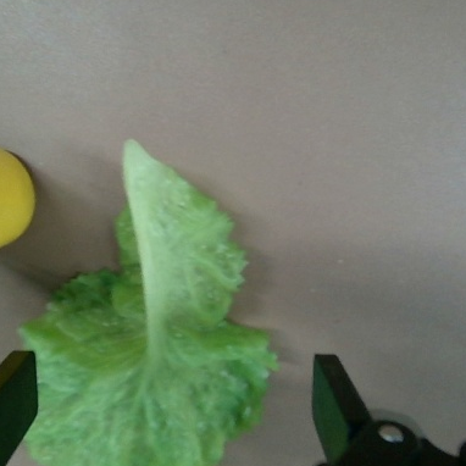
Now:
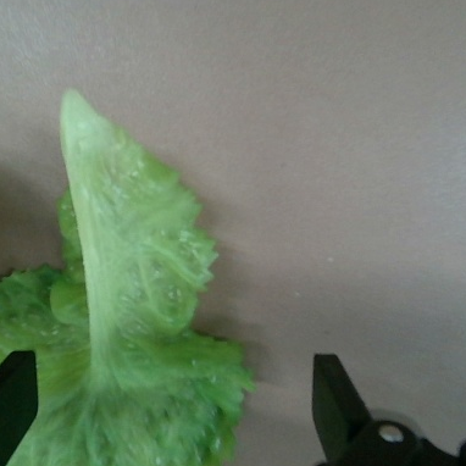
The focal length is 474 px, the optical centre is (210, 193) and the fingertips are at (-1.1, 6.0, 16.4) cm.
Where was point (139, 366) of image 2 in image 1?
[186, 351]
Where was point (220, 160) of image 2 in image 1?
[247, 181]
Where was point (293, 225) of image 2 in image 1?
[309, 233]
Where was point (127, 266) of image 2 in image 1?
[176, 274]
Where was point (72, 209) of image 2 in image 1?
[130, 228]
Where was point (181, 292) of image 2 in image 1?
[218, 292]
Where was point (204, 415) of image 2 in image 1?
[236, 388]
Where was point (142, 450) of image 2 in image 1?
[188, 416]
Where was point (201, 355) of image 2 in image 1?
[235, 342]
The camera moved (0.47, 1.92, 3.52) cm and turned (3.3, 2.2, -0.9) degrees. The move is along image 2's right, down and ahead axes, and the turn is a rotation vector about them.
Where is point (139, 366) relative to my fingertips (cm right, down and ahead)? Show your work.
Match in image 1: (186, 351)
Lens distortion: small
With the camera's turn undone = (186, 351) rotated by (-3.3, -2.2, 0.9) degrees = (164, 382)
Shift in x = 164 − 139 = 25 px
Pixels from centre = 164 − 210 = -46 px
Depth = (focal length × move right − pixels from centre × move ahead) ÷ shift = (474 × 0.47 − (-46) × 3.52) ÷ 25 = (222.78 − (-161.92)) ÷ 25 = 384.7 ÷ 25 = 15.4 cm
Right of the camera = (x − centre x) × depth ÷ focal length = (139 − 210) × 15.4 ÷ 474 = -2.3 cm
Down from the camera = (y − centre y) × depth ÷ focal length = (366 − 193) × 15.4 ÷ 474 = 5.6 cm
Offset = (right, down, depth) − fingertips = (-2.3, 5.6, 15.4) − (-1.1, 6.0, 16.4) = (-1.2, -0.4, -1.0) cm
Between the fingers? yes
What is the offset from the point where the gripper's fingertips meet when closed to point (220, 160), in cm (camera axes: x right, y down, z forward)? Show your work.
Match in image 1: (247, 181)
Lens distortion: small
With the camera's turn undone = (247, 181) rotated by (-3.3, -2.2, 0.9) degrees = (229, 209)
Shift in y = 209 − 160 = 49 px
Pixels from centre = 209 − 193 = 16 px
Depth = (focal length × move down − pixels from centre × move ahead) ÷ shift = (474 × 1.92 − 16 × 3.52) ÷ 49 = (910.08 − 56.32) ÷ 49 = 853.76 ÷ 49 = 17.4 cm
Right of the camera = (x − centre x) × depth ÷ focal length = (220 − 210) × 17.4 ÷ 474 = 0.4 cm
Down from the camera = (y − centre y) × depth ÷ focal length = (160 − 193) × 17.4 ÷ 474 = -1.2 cm
Offset = (right, down, depth) − fingertips = (0.4, -1.2, 17.4) − (-1.1, 6.0, 16.4) = (1.5, -7.2, 1.0) cm
Between the fingers? no
